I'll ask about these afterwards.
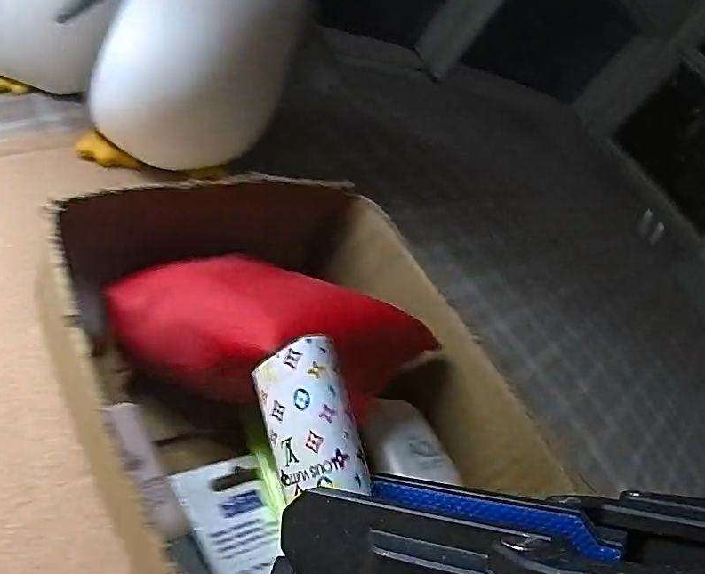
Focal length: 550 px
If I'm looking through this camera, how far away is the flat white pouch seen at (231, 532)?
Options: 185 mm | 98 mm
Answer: 185 mm
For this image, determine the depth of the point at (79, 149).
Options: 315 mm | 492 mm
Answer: 315 mm
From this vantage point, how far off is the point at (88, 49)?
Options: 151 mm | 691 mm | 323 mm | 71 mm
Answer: 323 mm
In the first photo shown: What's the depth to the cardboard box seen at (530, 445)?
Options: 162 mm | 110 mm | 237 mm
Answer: 237 mm
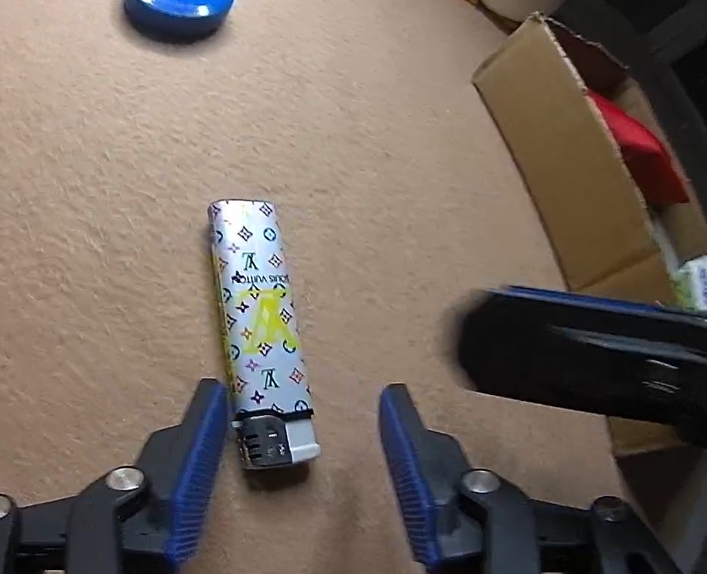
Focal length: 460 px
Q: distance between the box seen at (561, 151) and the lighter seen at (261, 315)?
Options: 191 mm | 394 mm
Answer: 191 mm
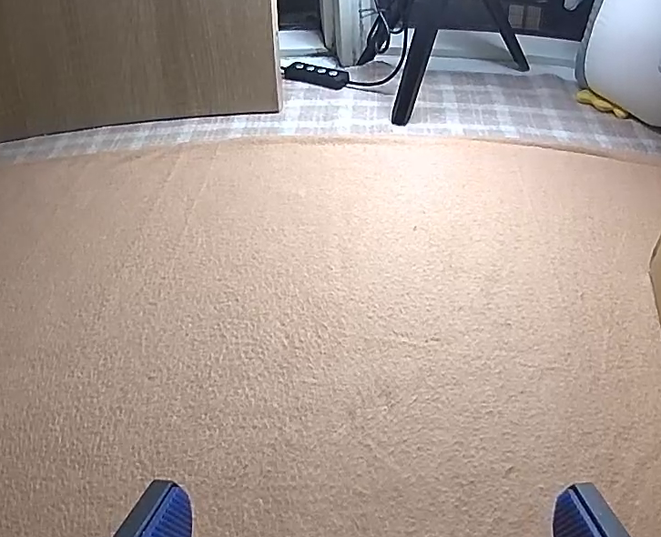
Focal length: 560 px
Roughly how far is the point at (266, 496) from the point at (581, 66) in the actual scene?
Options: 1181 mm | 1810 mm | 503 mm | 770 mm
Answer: 503 mm
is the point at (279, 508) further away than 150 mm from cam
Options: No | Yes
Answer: Yes
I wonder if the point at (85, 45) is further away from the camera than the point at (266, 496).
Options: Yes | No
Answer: Yes
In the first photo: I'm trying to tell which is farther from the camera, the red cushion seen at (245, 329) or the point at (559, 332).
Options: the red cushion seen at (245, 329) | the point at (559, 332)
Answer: the point at (559, 332)
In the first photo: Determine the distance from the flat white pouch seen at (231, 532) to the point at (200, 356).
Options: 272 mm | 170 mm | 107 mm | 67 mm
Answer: 67 mm
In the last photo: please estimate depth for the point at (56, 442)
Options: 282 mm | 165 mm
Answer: 282 mm
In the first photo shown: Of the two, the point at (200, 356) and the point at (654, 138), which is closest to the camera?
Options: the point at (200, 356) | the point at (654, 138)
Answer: the point at (200, 356)
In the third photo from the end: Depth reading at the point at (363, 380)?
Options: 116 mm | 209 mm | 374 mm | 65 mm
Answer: 209 mm
